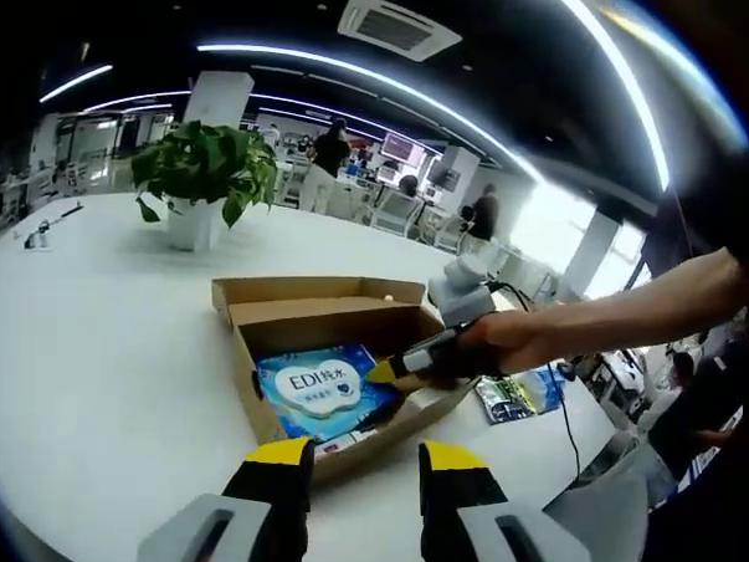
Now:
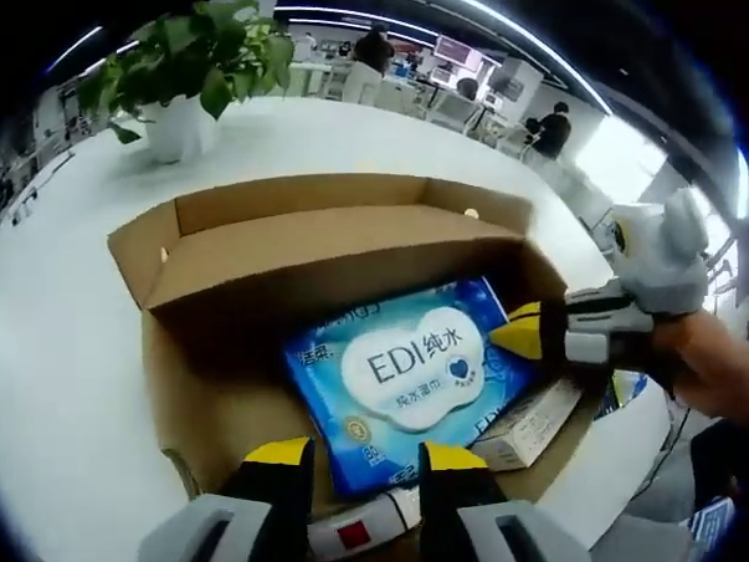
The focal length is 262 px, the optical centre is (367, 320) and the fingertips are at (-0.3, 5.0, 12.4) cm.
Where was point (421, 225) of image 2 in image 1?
[358, 304]
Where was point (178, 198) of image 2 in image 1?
[215, 280]
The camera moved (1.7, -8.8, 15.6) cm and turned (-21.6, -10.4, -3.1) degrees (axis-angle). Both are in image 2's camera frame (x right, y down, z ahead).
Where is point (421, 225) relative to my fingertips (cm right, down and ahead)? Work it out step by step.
Match in image 1: (358, 304)
Lens distortion: too large to triangulate
Estimated depth ≈ 19.3 cm
Right of the camera ≈ 4.3 cm
Down from the camera ≈ -7.4 cm
Offset = (right, down, depth) - fingertips = (4.3, -7.4, 19.3) - (-0.3, 5.0, 12.4) = (4.6, -12.4, 6.9) cm
Is that point where the fingertips would close? no
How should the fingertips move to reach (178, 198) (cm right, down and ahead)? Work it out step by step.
Match in image 1: (215, 280)
Lens distortion: too large to triangulate
Estimated depth ≈ 17.0 cm
Right of the camera ≈ -17.0 cm
Down from the camera ≈ -11.0 cm
Offset = (right, down, depth) - fingertips = (-17.0, -11.0, 17.0) - (-0.3, 5.0, 12.4) = (-16.7, -16.0, 4.6) cm
Is that point where the fingertips would close? no
